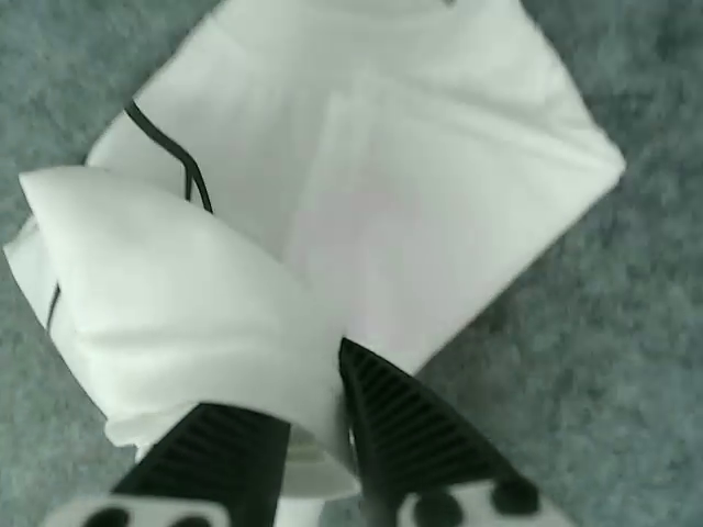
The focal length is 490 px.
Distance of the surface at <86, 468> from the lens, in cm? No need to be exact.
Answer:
21 cm
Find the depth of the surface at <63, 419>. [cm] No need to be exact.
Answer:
21 cm
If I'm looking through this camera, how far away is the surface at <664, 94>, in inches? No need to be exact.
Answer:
7 in
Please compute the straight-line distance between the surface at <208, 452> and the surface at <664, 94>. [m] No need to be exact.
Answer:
0.18 m
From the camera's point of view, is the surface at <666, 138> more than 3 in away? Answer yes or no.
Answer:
Yes
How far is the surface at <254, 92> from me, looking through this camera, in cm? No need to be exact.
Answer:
18 cm
